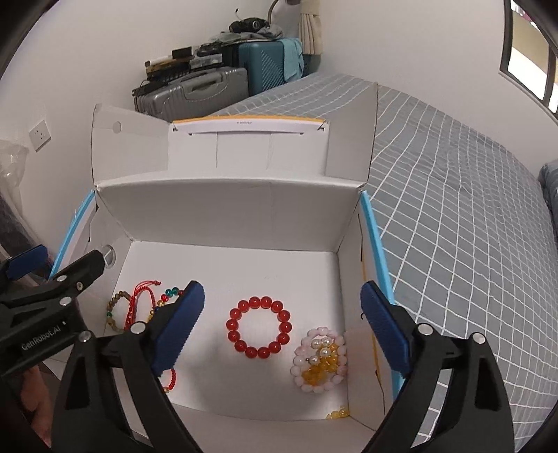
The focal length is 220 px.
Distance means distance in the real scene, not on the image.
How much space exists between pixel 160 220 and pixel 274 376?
232 mm

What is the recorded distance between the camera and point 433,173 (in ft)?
1.551

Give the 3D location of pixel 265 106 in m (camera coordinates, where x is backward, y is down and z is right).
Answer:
(-0.669, -0.425, -0.070)

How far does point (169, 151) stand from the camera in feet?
1.293

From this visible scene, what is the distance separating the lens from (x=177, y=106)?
22.54 inches

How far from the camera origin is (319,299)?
0.815 feet

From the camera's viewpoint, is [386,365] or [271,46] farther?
[271,46]

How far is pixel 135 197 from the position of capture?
0.698 feet

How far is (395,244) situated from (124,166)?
442 millimetres

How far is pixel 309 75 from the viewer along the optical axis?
897 mm

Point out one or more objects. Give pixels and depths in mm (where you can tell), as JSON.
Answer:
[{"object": "open white box", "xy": [244, 205], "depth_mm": 226}, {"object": "grey suitcase", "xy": [195, 90], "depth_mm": 598}, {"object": "pink bead bracelet", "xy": [321, 358]}, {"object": "grey white-grid cover", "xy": [453, 209], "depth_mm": 382}, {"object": "teal suitcase", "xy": [264, 66], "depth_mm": 742}]

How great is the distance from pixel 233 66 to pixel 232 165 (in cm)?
68.1

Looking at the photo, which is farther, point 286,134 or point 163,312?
point 286,134

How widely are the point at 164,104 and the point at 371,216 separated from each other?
27.52 inches

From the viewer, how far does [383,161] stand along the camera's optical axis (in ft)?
1.574

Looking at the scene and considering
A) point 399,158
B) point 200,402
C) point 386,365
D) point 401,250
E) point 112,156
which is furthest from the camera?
point 399,158

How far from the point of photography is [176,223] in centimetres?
25.1

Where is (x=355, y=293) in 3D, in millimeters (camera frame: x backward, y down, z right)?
(-200, 66, 71)
